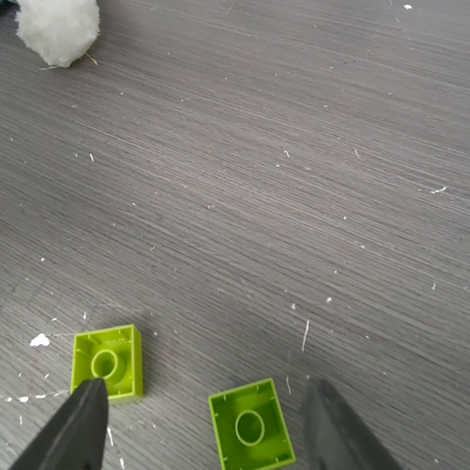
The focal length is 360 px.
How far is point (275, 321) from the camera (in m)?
0.204
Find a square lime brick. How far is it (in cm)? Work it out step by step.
Location: (252, 436)
Edge pixels: (216, 440), (284, 420)
Span in the image = √((284 - 216)² + (440 - 420)²) = 71 px
Physical span ≈ 3.2 cm
Distance = focal length × physical span / span in the image = 360 × 3.2 / 71 = 16.2 cm
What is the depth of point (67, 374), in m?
0.197
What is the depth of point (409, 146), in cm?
26.4
